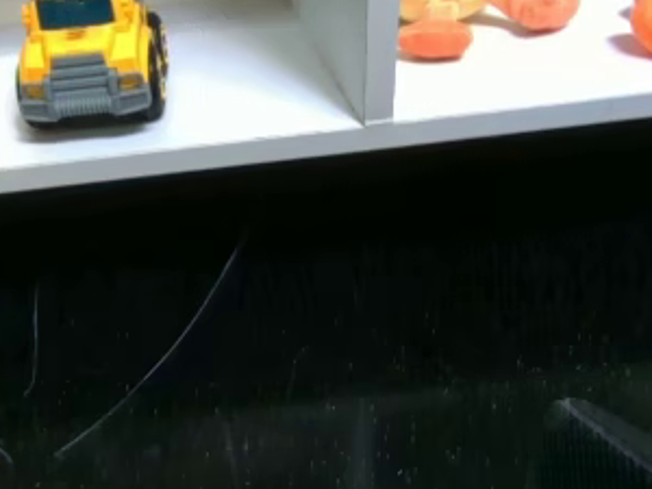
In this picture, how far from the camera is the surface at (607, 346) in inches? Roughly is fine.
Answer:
roughly 13 inches
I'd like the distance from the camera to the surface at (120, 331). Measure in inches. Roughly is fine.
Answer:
roughly 13 inches
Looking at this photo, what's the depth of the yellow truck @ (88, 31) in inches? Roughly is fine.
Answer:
roughly 11 inches
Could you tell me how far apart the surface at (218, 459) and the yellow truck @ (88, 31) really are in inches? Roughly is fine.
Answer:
roughly 7 inches
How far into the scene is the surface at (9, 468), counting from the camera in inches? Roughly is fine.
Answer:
roughly 10 inches
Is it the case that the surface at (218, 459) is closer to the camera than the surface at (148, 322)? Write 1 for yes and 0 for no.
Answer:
1
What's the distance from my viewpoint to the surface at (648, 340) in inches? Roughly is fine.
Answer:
roughly 13 inches
